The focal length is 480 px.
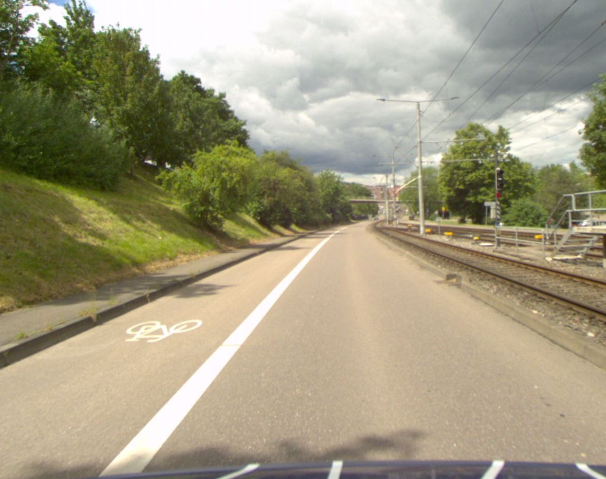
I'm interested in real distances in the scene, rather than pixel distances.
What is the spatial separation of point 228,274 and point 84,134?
456 inches

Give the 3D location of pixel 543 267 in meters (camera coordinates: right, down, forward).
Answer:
(7.04, 0.81, 13.32)

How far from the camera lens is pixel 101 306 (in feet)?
30.0

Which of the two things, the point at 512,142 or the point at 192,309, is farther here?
the point at 512,142

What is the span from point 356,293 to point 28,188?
10.2 m

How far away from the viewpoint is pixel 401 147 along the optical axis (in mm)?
37404

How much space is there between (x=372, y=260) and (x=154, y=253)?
25.1 feet

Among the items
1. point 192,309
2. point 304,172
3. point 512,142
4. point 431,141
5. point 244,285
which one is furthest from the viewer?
point 512,142

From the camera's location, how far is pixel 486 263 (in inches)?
612

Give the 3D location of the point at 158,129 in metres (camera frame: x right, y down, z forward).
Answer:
(-9.16, -7.14, 31.41)

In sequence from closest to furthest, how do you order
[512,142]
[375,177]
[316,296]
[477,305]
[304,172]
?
[477,305], [316,296], [304,172], [512,142], [375,177]

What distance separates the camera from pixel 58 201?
15.1 m

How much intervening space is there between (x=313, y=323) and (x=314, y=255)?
45.2 ft

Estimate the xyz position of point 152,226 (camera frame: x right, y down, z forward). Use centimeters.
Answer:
(-577, -54, 1922)

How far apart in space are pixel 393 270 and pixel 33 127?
46.0ft

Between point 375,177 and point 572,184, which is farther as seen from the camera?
point 375,177

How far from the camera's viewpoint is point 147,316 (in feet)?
29.3

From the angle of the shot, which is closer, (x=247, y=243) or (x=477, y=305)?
(x=477, y=305)

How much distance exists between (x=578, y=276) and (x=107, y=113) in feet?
96.1

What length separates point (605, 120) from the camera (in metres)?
26.2

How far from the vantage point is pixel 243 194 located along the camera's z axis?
79.5 feet

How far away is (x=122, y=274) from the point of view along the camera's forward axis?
1276 centimetres

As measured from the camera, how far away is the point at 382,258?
724 inches
